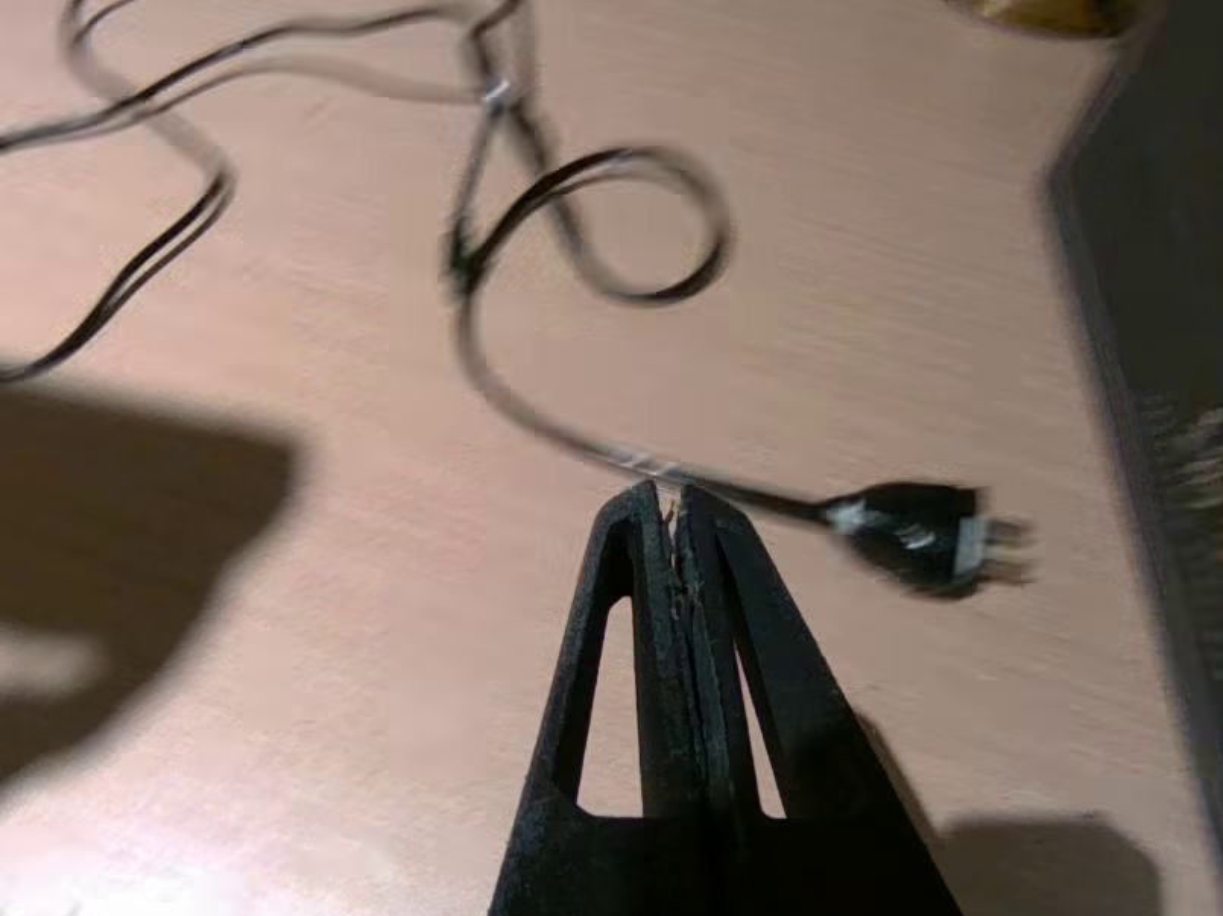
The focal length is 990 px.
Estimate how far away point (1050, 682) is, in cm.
28.8
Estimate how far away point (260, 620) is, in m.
0.28
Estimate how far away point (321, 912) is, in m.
0.25
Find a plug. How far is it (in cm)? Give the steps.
Position in the image: (910, 526)
Opposite edges: (834, 532), (1022, 546)
Size in pixels = √((1022 − 834)² + (546 − 532)²) = 189 px
Real size ≈ 6.0 cm
Distance = focal length × real size ÷ size in pixels = 990 × 6.0 ÷ 189 = 31.4 cm
